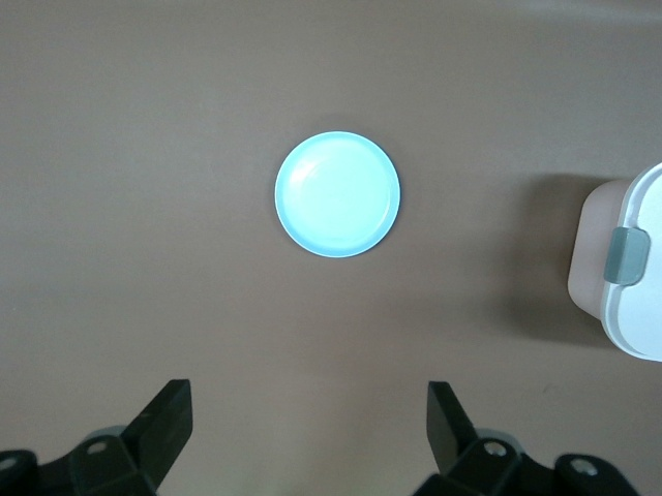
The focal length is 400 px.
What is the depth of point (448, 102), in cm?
58.6
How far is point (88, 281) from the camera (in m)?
0.650
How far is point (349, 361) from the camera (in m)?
0.646
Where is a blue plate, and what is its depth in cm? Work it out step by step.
Pixel: (337, 194)
Edge pixels: (274, 194), (400, 194)
Size in the image = 400 - 274 = 126 px
Physical size: about 18.7 cm
Depth = focal length * physical size / size in the image = 400 * 18.7 / 126 = 59.4 cm
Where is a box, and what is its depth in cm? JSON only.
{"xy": [633, 271], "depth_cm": 44.9}
